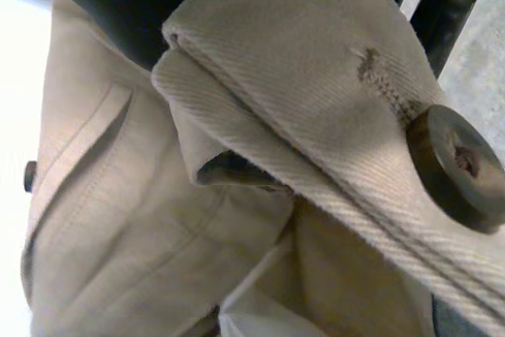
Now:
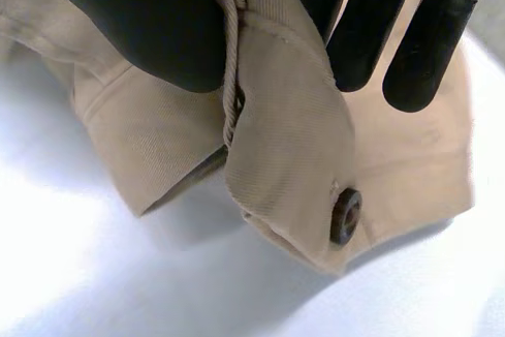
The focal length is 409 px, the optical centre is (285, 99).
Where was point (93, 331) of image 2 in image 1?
out of view
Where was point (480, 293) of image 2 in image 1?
out of view
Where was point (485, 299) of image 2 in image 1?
out of view
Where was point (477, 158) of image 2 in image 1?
out of view
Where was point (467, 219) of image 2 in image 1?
out of view
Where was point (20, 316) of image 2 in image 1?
out of view
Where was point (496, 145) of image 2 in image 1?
out of view
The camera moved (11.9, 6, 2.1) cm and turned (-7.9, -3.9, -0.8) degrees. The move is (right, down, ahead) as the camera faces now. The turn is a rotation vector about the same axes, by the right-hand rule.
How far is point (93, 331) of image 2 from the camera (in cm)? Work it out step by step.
In image 1: out of view, so can't triangulate
Depth by eye ≈ 17.9 cm
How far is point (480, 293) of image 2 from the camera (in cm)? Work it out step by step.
In image 1: out of view, so can't triangulate
Depth by eye ≈ 31.0 cm
